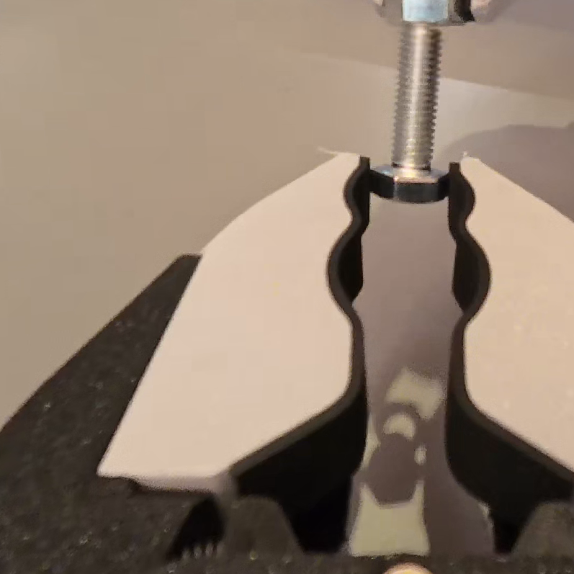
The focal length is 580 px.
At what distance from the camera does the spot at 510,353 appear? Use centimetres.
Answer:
I'd estimate 7.6 centimetres.
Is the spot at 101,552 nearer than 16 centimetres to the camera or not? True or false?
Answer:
true
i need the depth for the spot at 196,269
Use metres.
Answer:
Approximately 0.097 metres.
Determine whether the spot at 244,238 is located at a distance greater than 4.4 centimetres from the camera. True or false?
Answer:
true
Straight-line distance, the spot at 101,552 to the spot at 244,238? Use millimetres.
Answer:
Somewhere around 50 millimetres.
